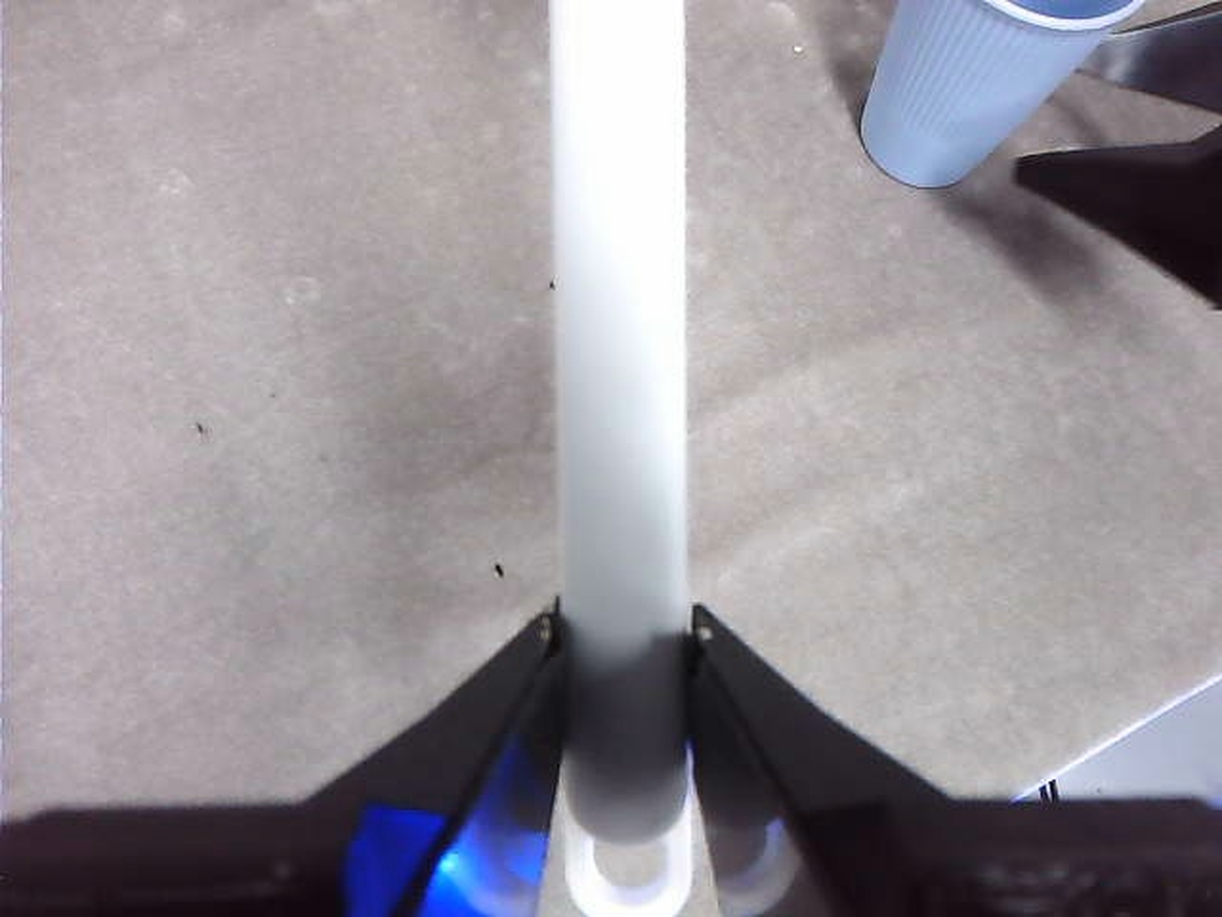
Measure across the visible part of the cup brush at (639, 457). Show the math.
Real span ≈ 1.7 cm
Edges: (558, 459), (686, 457)
Span in pixels = √((686 − 558)² + (459 − 457)²) = 128 px
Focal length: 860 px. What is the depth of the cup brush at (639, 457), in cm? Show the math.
Depth = focal length × real span ÷ span in pixels = 860 × 1.7 ÷ 128 = 11.4 cm
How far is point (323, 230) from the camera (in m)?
0.358
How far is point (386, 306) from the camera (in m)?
0.348
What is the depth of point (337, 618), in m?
0.305
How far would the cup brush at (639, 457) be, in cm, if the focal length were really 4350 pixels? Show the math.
Depth = focal length × real span ÷ span in pixels = 4350 × 1.7 ÷ 128 = 57.8 cm
